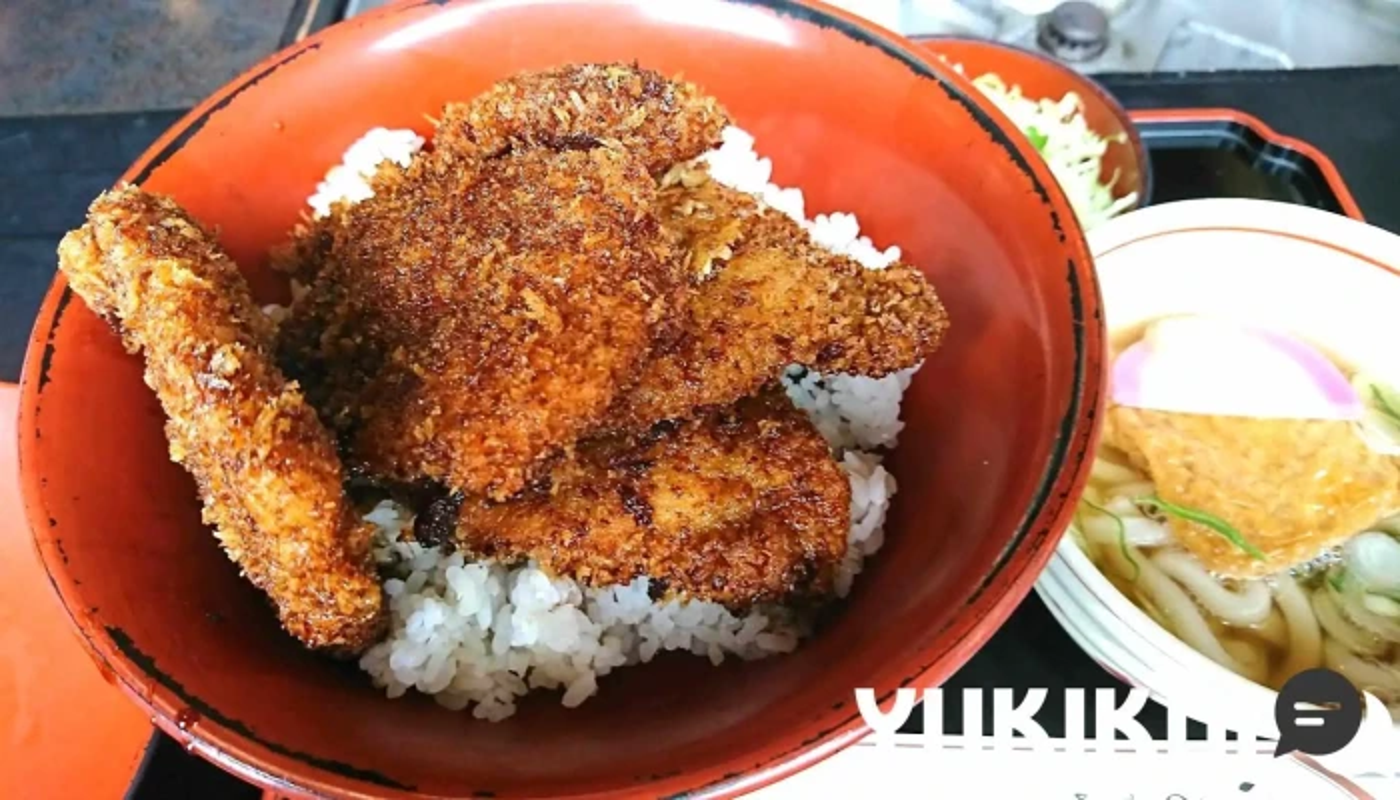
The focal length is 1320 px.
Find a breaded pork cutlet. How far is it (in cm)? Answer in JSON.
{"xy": [231, 415], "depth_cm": 25.4}
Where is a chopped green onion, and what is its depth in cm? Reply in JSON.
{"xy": [1207, 523], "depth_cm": 32.3}
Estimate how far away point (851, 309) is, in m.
0.301
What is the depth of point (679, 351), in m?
0.295
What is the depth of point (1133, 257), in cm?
34.4
